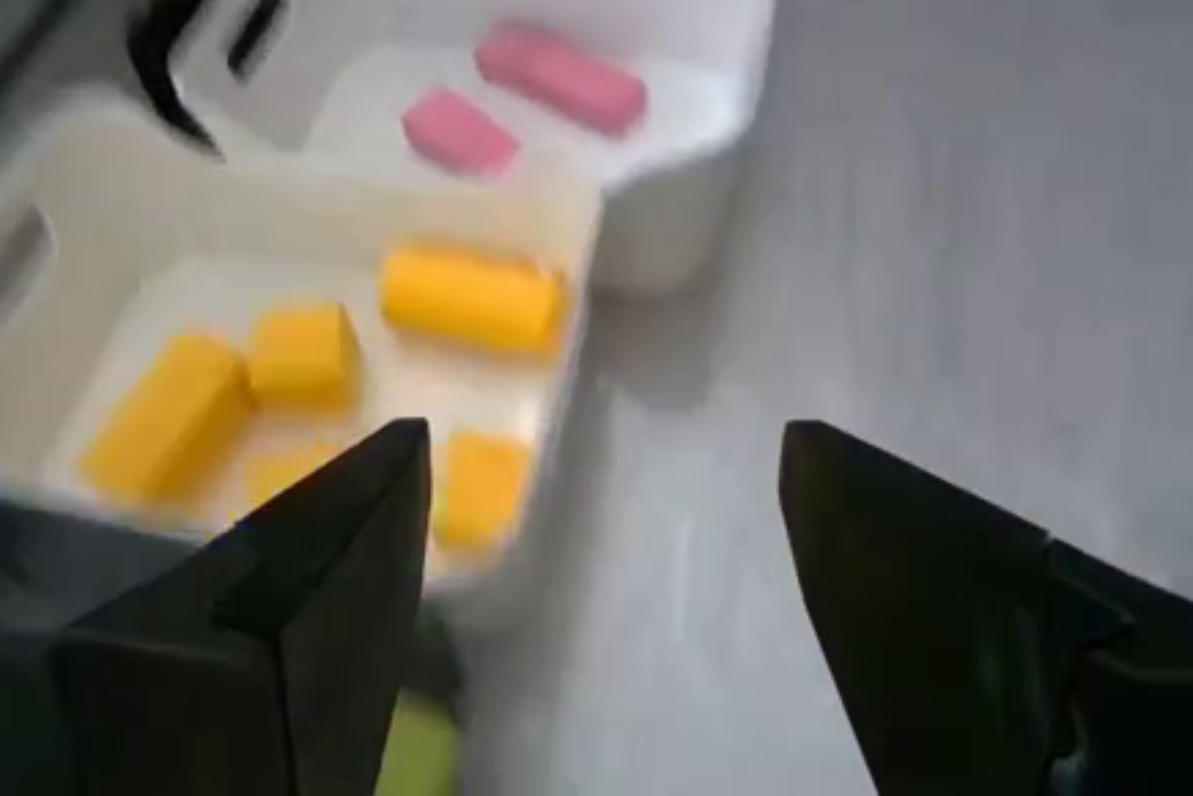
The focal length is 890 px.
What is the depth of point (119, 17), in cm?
190.3
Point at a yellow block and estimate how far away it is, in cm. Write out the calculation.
Pixel: (157, 451)
Opposite edges: (132, 393), (220, 463)
Apparent span = √((220 − 132)² + (463 − 393)²) = 112 px
True span ≈ 3.6 cm
Depth = focal length × true span ÷ apparent span = 890 × 3.6 ÷ 112 = 28.6 cm
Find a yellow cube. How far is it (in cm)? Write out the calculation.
Pixel: (305, 360)
Opposite edges: (304, 306), (304, 410)
Apparent span = 410 − 306 = 104 px
True span ≈ 3.5 cm
Depth = focal length × true span ÷ apparent span = 890 × 3.5 ÷ 104 = 30.0 cm
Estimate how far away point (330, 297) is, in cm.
33.8
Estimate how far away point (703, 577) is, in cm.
26.9
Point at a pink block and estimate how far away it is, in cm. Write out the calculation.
Pixel: (530, 59)
Opposite edges: (486, 40), (643, 114)
Apparent span = √((643 − 486)² + (114 − 40)²) = 174 px
True span ≈ 7.8 cm
Depth = focal length × true span ÷ apparent span = 890 × 7.8 ÷ 174 = 39.9 cm
